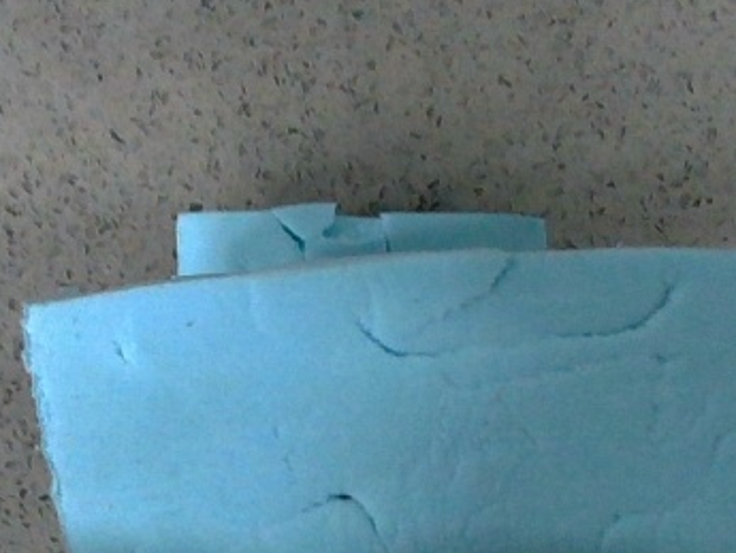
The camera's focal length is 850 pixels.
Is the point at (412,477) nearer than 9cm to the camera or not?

yes

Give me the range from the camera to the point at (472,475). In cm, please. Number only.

6.3

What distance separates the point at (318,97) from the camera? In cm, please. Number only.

20.4

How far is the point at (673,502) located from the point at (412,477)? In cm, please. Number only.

2.0

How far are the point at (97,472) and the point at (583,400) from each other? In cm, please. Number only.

3.7

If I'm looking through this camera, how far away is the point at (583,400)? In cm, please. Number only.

6.3

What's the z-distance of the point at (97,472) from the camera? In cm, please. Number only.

6.4

